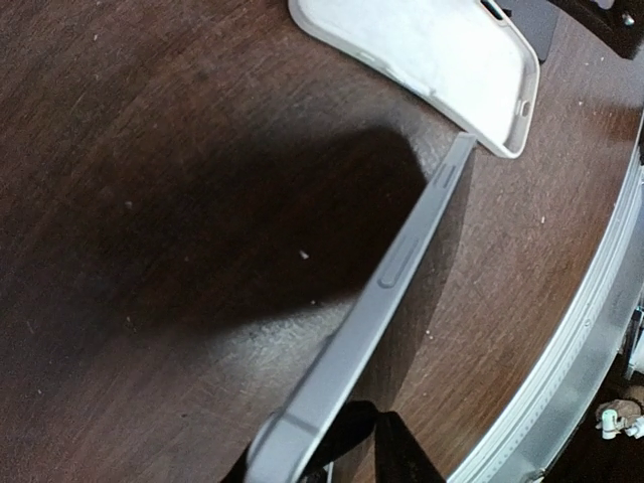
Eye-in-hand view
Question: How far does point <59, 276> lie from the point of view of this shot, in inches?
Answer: I'd estimate 3.5 in.

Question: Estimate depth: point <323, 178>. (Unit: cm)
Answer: Depth: 12.8 cm.

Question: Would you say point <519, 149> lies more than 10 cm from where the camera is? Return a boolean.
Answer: true

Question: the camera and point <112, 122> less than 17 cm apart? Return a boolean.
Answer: true

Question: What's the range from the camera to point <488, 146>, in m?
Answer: 0.168 m from the camera.

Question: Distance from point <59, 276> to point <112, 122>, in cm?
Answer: 5.4 cm

